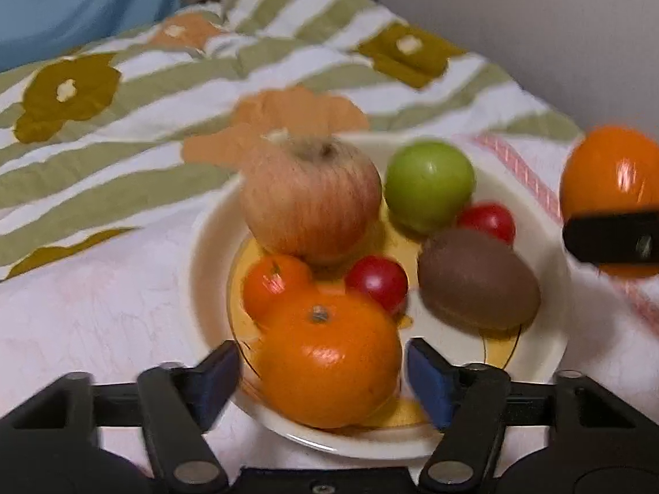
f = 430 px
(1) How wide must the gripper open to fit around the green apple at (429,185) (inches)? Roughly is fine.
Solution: About 2 inches
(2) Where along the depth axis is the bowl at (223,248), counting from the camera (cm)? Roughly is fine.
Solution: About 23 centimeters
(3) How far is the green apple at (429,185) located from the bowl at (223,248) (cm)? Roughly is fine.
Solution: About 12 centimeters
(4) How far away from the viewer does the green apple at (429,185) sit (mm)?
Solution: About 226 millimeters
